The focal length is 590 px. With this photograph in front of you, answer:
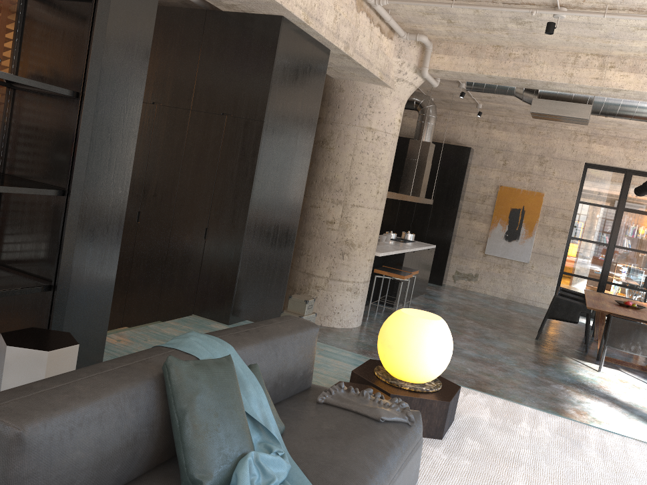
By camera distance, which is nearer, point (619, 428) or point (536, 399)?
point (619, 428)

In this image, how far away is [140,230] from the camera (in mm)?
5322

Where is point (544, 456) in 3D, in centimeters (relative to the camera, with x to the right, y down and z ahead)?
(129, 125, 344)

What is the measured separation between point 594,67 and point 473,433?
455 centimetres

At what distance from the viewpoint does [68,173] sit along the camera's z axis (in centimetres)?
309

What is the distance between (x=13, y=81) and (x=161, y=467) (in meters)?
1.90

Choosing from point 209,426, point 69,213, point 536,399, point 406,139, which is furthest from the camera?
point 406,139

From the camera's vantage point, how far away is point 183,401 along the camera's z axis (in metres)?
1.77

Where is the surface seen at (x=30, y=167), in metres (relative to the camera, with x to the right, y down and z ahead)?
(-1.63, -0.42, 3.31)

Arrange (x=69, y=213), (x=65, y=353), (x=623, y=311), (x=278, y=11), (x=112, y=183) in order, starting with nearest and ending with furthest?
(x=65, y=353) → (x=69, y=213) → (x=112, y=183) → (x=278, y=11) → (x=623, y=311)

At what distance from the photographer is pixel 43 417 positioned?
4.71 ft

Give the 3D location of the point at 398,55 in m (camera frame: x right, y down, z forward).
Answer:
(0.87, -2.18, 6.87)

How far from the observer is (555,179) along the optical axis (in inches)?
479

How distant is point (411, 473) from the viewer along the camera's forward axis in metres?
2.66

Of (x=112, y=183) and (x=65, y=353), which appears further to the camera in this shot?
(x=112, y=183)

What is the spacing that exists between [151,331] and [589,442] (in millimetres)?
3130

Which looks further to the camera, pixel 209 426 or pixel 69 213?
pixel 69 213

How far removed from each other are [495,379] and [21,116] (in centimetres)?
527

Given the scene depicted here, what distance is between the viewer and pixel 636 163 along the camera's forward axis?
11.6 meters

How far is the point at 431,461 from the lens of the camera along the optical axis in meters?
3.11

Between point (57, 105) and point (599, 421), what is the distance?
5.40 m

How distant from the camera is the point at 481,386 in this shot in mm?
6132

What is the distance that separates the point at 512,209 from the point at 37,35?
10.8 m
